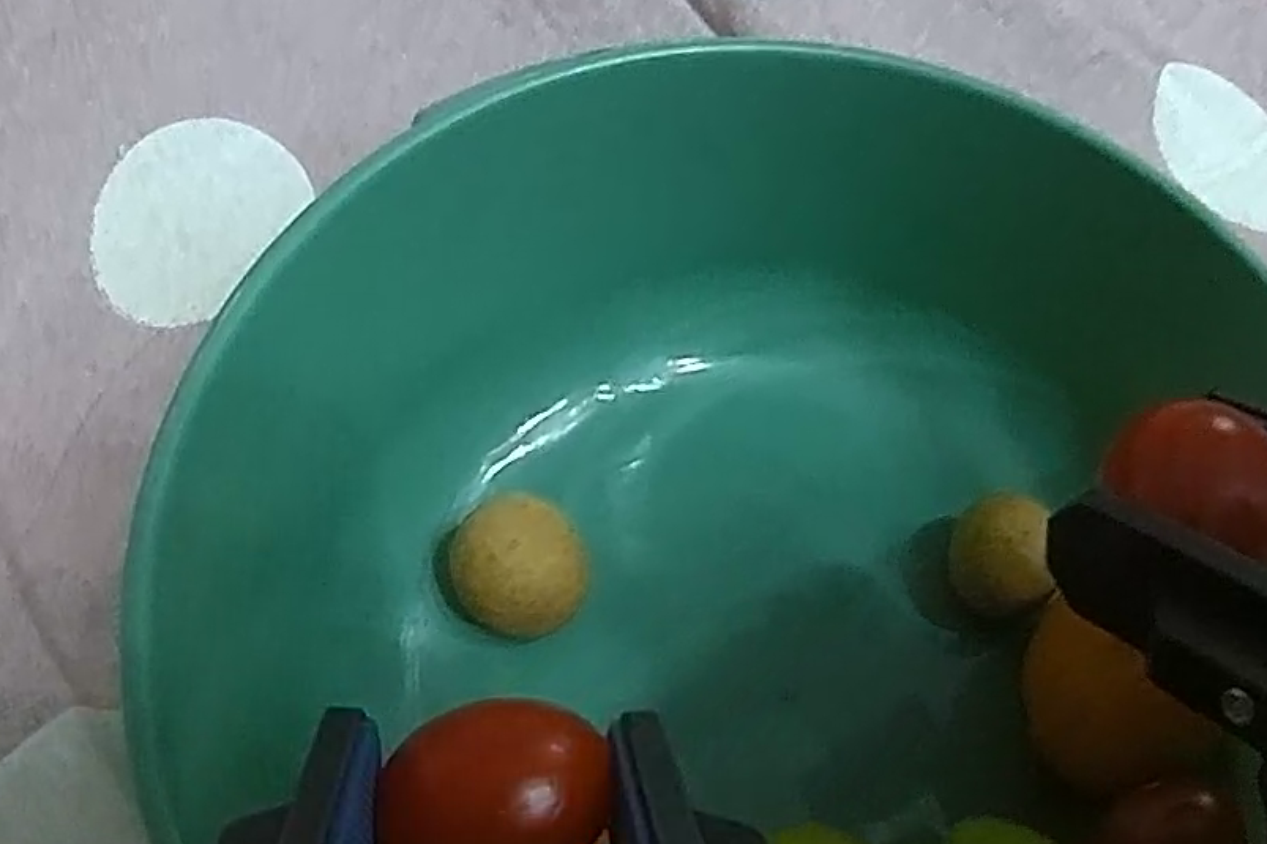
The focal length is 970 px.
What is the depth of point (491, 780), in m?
0.11
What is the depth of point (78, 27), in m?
0.24
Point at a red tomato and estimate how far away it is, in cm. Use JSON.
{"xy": [496, 794], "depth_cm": 10.8}
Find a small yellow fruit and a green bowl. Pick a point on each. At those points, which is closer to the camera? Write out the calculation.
Small yellow fruit: at (513, 552), depth ≈ 18.2 cm
Green bowl: at (750, 303), depth ≈ 21.1 cm
Comparison: 18.2 < 21.1
Answer: small yellow fruit
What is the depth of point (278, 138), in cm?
26.9
